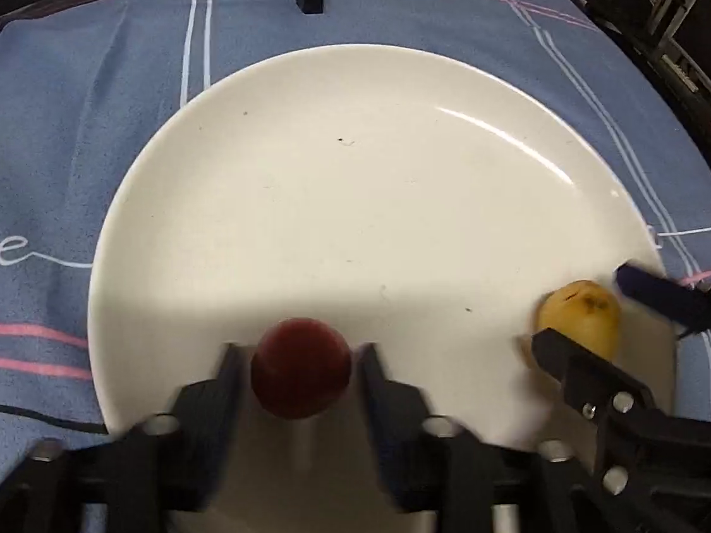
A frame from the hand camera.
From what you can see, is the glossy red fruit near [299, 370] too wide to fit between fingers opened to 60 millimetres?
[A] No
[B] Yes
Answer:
[A] No
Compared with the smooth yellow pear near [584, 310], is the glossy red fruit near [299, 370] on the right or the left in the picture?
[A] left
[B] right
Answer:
[A] left
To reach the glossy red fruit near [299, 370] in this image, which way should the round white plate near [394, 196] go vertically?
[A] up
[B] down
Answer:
[B] down
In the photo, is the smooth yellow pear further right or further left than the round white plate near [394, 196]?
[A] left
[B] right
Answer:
[B] right
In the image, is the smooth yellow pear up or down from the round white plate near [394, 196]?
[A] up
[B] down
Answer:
[B] down
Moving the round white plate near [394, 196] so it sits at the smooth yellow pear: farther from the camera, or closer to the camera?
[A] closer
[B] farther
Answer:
[A] closer
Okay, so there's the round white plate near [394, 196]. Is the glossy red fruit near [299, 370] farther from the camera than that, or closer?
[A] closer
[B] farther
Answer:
[A] closer
